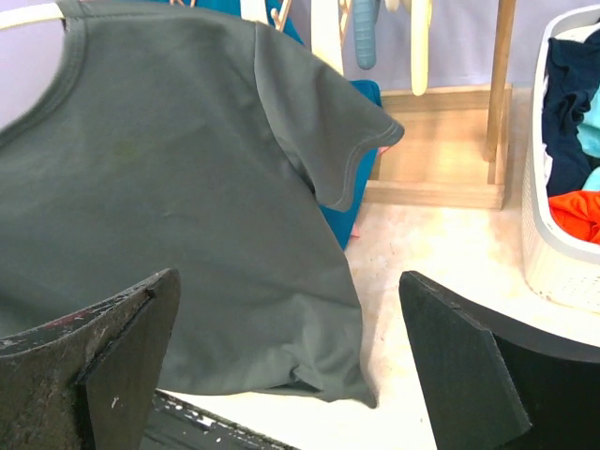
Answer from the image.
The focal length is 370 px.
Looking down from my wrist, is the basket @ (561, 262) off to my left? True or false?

False.

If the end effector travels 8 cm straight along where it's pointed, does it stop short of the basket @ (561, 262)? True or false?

True.

